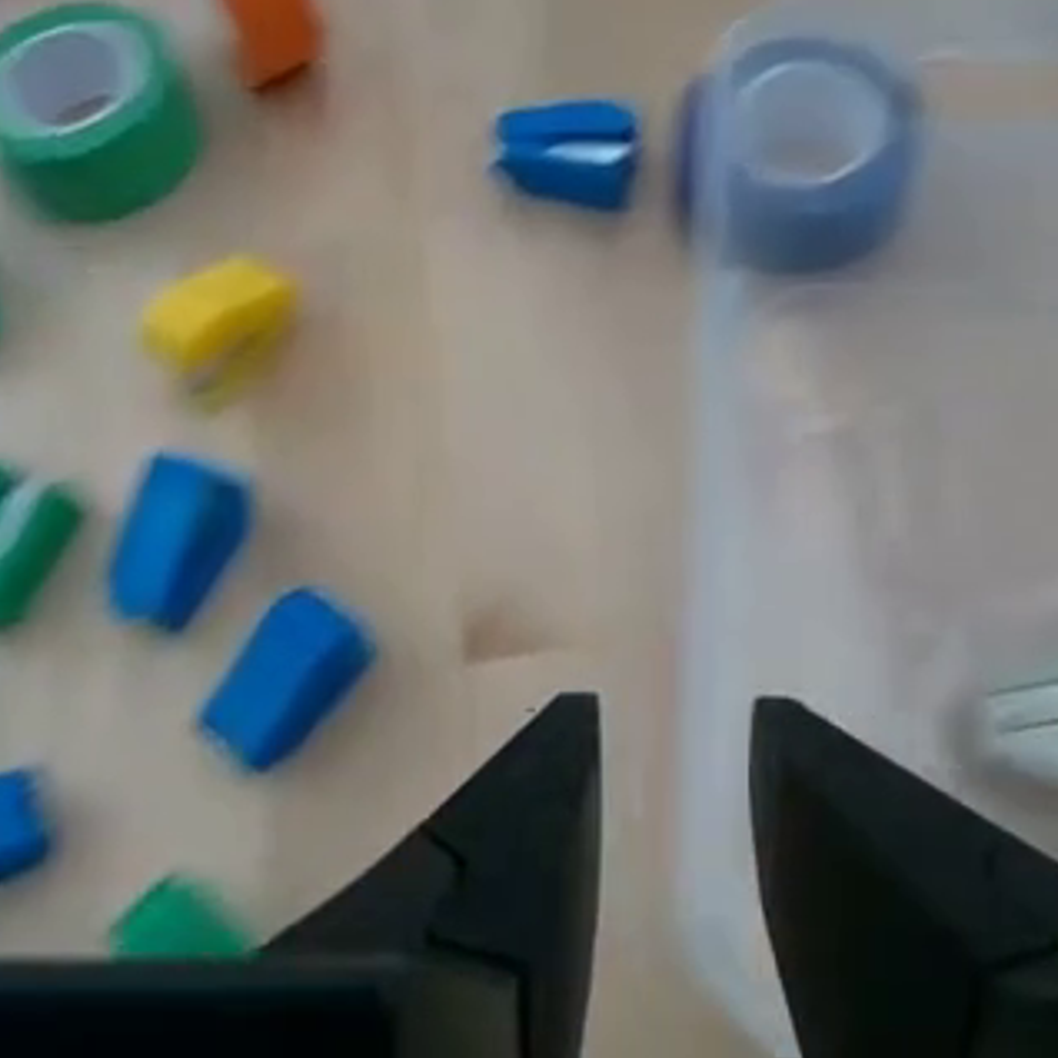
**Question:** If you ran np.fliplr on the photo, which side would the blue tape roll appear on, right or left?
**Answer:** left

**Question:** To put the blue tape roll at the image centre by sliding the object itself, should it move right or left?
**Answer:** left

